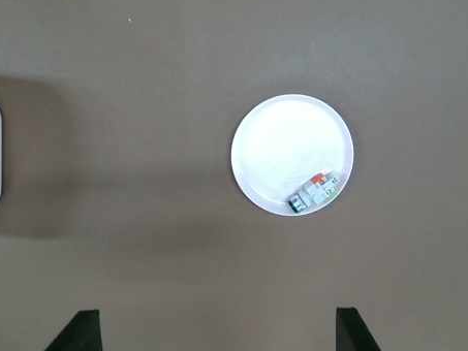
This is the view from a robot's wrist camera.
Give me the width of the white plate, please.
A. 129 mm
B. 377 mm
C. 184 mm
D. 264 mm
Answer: C
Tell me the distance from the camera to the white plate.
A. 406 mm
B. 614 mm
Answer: B
